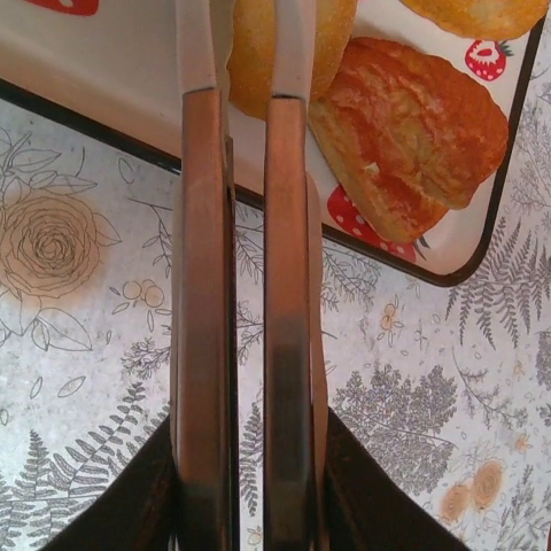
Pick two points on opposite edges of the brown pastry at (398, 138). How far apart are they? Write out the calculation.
Physical size: about 8.0 cm
Edge pixels: (353, 201), (451, 66)
Size in the image = sqrt((451 - 353)^2 + (201 - 66)^2) = 167 px
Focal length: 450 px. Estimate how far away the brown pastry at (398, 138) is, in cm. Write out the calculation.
Depth = focal length * physical size / size in the image = 450 * 8.0 / 167 = 21.6 cm
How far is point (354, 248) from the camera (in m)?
0.229
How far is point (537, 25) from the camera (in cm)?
29.7
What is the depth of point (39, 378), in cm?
17.5
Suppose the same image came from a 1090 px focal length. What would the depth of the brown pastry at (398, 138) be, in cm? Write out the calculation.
Depth = focal length * physical size / size in the image = 1090 * 8.0 / 167 = 52.2 cm
